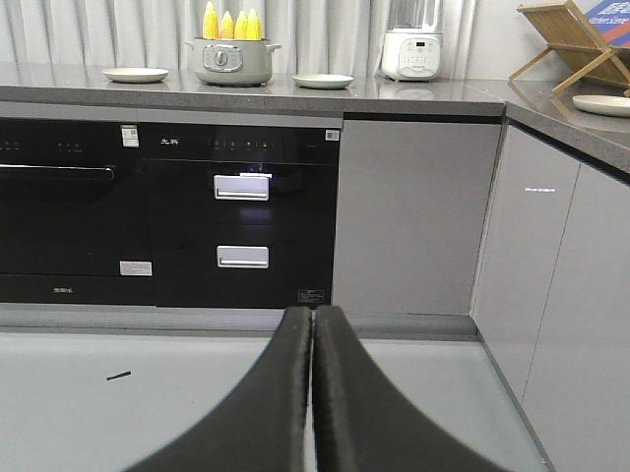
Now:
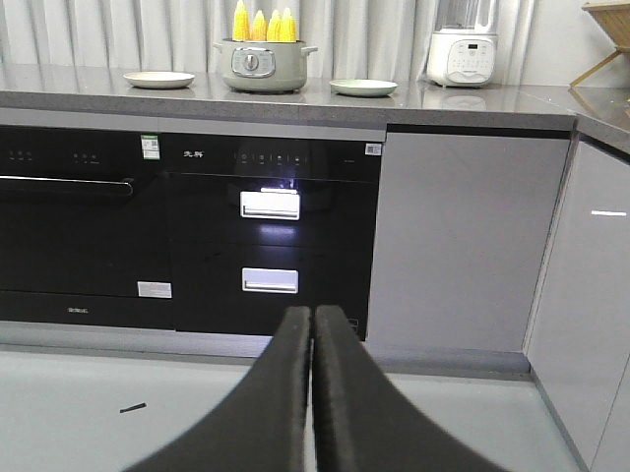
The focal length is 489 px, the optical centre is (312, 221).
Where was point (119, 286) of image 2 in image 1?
[102, 266]
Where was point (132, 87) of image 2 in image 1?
[110, 81]
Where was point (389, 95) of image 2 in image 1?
[346, 88]
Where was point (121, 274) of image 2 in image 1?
[104, 255]
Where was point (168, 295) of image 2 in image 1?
[149, 273]
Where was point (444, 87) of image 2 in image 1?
[397, 81]
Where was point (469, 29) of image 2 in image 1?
[417, 29]
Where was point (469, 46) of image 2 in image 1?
[417, 44]
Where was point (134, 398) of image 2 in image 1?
[118, 368]
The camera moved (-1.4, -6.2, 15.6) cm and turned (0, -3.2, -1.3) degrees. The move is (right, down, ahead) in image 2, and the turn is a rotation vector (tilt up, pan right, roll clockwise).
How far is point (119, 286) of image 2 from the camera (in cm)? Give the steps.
Match in image 1: (102, 266)
Lens distortion: small
Without the rotation = (102, 266) rotated by (0, 3.2, 1.3) degrees = (133, 261)
Parallax in y = 261 - 286 = -25 px
Pixels from centre = 261 - 221 = 40 px
Depth = (focal length * move down - pixels from centre * move ahead) / parallax = (489 * (-6.2) - 40 * 15.6) / (-25) = (-3031.8 - 624) / (-25) = -3655.8 / (-25) = 146.2 cm
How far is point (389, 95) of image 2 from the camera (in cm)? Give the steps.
Match in image 1: (346, 88)
Lens distortion: small
Without the rotation = (346, 88) rotated by (0, 3.2, 1.3) degrees = (377, 88)
Parallax in x = 377 - 389 = -12 px
Pixels from centre = 377 - 312 = 65 px
Depth = (focal length * move right - pixels from centre * move ahead) / parallax = (489 * (-1.4) - 65 * 15.6) / (-12) = (-684.6 - 1014) / (-12) = -1698.6 / (-12) = 141.5 cm
